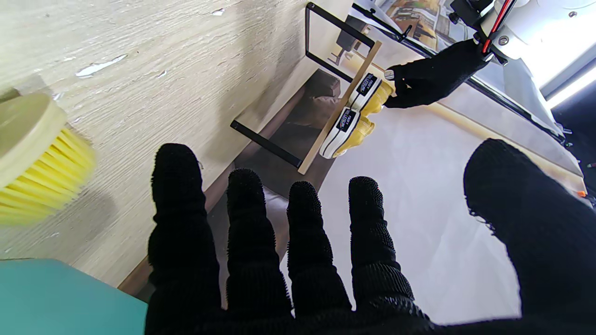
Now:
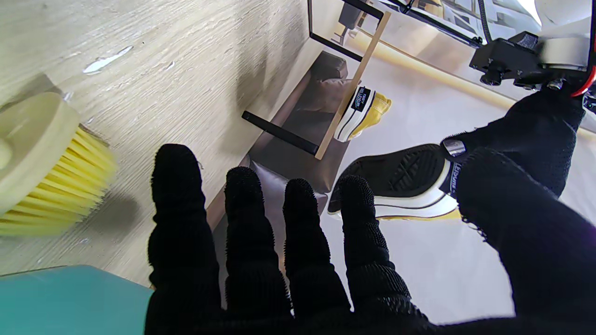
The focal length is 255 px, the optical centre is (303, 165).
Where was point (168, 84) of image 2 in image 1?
[159, 91]
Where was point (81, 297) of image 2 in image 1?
[45, 290]
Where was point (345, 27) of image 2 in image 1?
[342, 48]
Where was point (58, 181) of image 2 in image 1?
[37, 175]
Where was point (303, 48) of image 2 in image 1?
[298, 65]
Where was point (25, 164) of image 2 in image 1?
[8, 157]
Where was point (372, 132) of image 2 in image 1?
[357, 152]
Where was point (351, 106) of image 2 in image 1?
[336, 125]
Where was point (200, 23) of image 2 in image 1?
[196, 37]
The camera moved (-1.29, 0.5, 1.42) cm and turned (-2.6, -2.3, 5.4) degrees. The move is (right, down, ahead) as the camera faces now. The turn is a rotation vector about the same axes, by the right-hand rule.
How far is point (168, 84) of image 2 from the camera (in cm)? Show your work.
Match in image 1: (159, 91)
Lens distortion: small
With the camera's turn undone = (159, 91) rotated by (2.6, 2.3, -5.4) degrees = (164, 93)
Disparity in y = 93 - 84 = 9 px, too small to triangulate
Estimated depth ≈ 25.2 cm
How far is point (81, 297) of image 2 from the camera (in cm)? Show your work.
Match in image 1: (45, 290)
Lens distortion: too large to triangulate
Estimated depth ≈ 18.7 cm
